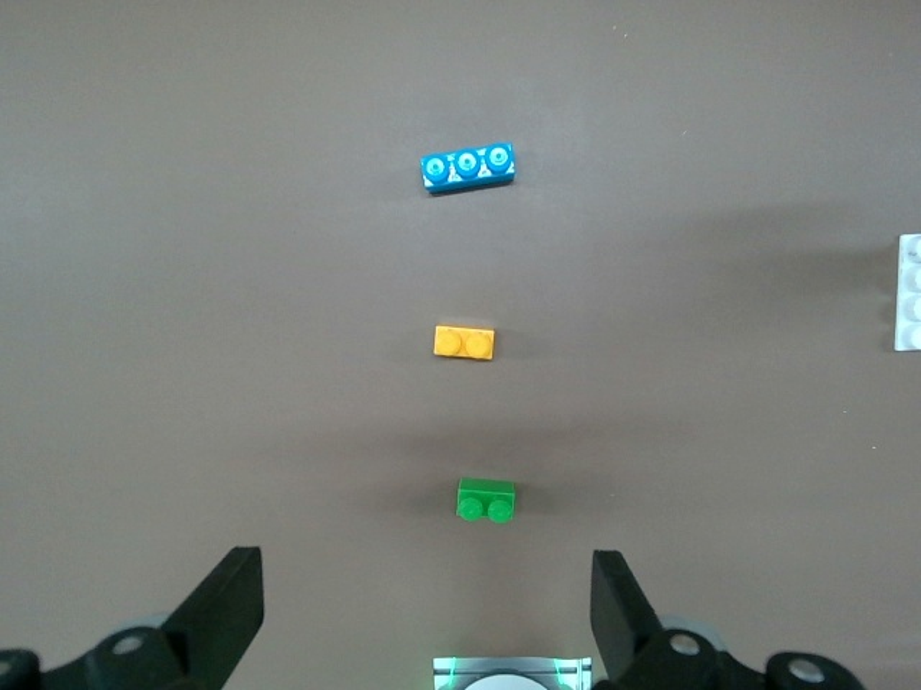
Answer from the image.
Input: Given the location of the blue three-stud brick @ 466,167, what camera-frame translation (left/right, up/down, forward/back) would bring the yellow block @ 464,342 to it? [centimeters]
Output: right: 0, up: 18, back: 3
Input: From what you can see on screen, is the yellow block @ 464,342 up or down from the green two-stud brick @ 487,502?
Output: up
Input: width of the green two-stud brick @ 487,502 more than 3 cm? Yes or no?
Output: yes
